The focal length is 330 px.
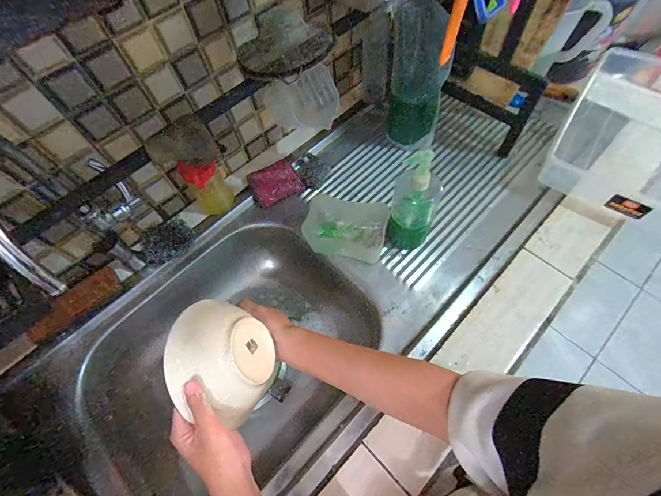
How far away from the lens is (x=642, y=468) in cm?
18.3

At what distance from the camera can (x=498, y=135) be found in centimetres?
64.2

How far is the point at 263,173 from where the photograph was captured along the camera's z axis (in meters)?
0.65

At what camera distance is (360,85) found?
0.72m

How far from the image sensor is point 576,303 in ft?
4.86

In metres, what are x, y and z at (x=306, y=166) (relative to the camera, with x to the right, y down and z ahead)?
(-0.048, -0.164, 0.665)

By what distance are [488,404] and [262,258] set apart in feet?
1.68

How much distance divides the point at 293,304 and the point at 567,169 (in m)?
0.57

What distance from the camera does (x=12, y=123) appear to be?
0.38 meters

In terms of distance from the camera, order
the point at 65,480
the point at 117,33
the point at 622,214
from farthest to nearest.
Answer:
1. the point at 622,214
2. the point at 65,480
3. the point at 117,33

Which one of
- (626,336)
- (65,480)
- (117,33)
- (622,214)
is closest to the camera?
(117,33)

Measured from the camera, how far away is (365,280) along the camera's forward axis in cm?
55.9

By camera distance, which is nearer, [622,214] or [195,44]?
[195,44]

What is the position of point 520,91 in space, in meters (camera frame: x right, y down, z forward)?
(0.343, -0.281, 0.591)

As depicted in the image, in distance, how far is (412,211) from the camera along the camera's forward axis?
1.708 ft

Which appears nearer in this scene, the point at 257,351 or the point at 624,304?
the point at 257,351

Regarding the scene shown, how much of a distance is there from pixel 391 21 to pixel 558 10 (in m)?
0.25

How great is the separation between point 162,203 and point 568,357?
151.5 cm

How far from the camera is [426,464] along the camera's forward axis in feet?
1.36

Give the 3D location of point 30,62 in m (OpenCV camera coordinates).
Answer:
(-0.334, -0.207, 0.366)

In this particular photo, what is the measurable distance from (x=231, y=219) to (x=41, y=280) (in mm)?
391

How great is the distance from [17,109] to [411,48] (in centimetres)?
61.7

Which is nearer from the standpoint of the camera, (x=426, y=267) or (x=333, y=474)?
(x=333, y=474)
